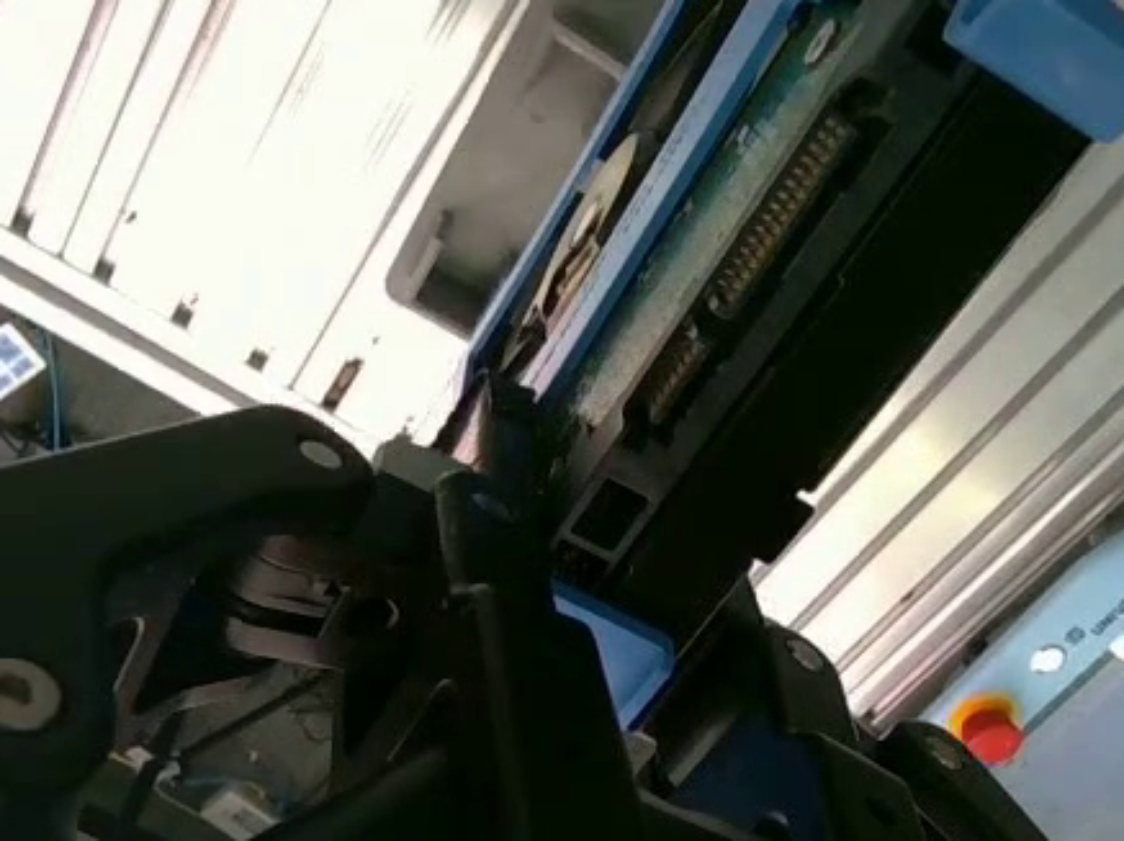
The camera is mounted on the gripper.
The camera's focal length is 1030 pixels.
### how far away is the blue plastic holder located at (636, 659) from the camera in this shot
roughly 126 millimetres

